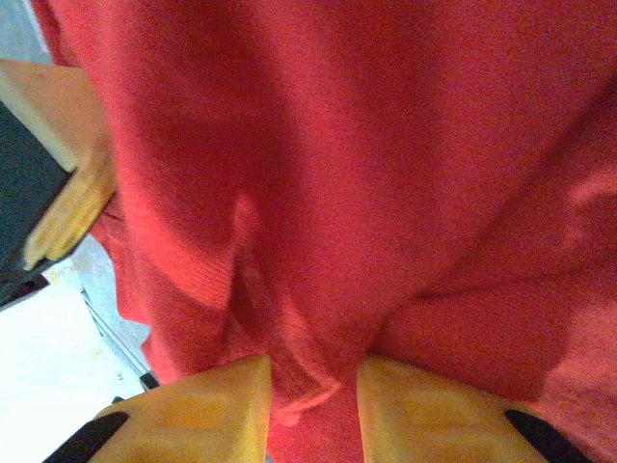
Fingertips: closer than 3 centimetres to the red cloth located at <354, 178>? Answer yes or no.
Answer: No.
